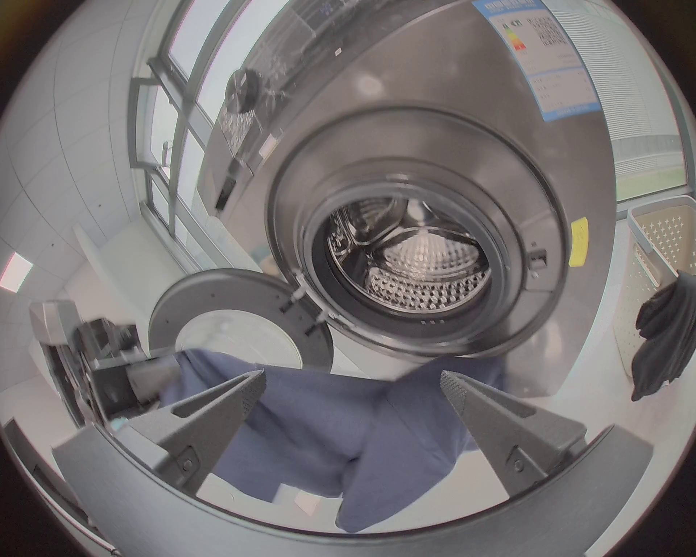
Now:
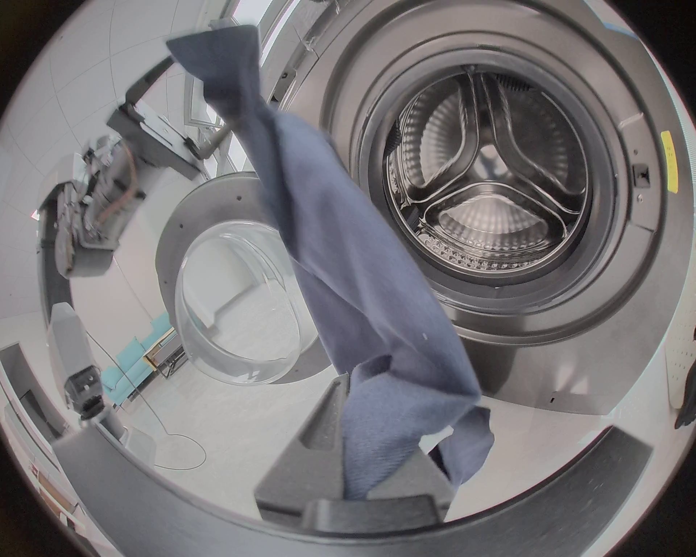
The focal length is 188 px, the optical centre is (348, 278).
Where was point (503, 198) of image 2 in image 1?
[437, 235]
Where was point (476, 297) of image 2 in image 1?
[413, 338]
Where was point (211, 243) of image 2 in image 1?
[198, 332]
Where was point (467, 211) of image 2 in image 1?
[407, 246]
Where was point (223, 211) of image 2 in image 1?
[201, 306]
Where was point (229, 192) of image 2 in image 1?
[204, 290]
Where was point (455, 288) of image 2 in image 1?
[398, 331]
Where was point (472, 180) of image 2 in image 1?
[408, 224]
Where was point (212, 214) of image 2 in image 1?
[192, 309]
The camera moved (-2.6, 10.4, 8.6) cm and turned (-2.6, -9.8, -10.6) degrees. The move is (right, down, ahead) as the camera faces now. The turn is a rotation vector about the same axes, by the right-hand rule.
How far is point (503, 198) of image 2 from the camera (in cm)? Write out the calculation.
Same point in image 1: (437, 235)
Lens distortion: too large to triangulate
Depth ≈ 34.6 cm
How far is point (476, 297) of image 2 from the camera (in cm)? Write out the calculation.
Same point in image 1: (413, 338)
Lens distortion: too large to triangulate
Depth ≈ 24.9 cm
